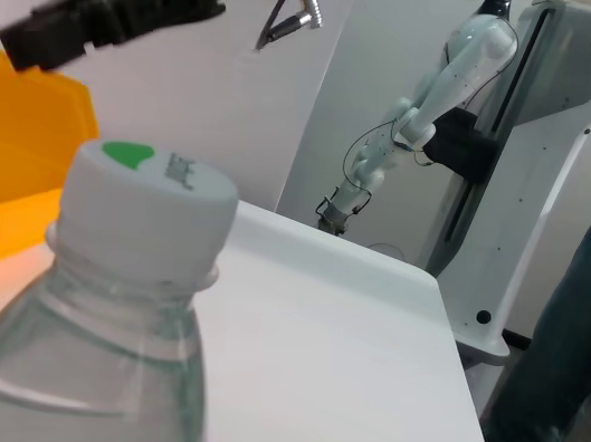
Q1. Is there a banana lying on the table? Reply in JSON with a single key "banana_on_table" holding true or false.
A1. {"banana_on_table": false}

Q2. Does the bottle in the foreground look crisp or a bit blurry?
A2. The bottle looks a bit blurry, with soft edges.

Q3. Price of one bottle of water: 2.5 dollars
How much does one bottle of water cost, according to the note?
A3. One bottle of water costs 2.5 dollars.

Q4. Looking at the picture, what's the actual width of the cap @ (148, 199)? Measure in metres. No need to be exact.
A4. ~0.03 m

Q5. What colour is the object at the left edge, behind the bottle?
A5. Orange-yellow

